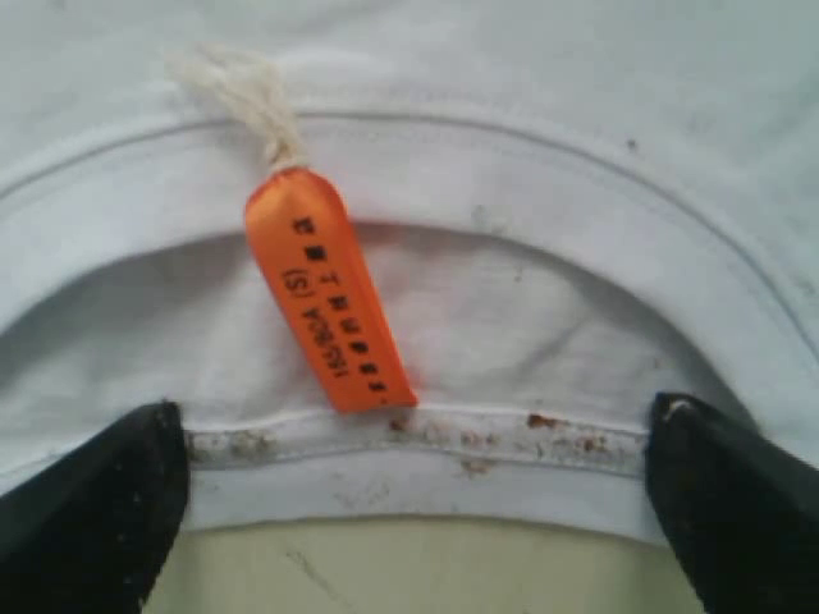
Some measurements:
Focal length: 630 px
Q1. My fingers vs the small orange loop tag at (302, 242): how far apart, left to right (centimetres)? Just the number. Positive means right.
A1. -1.7

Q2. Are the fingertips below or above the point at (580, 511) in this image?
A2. above

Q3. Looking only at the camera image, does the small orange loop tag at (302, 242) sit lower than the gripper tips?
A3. no

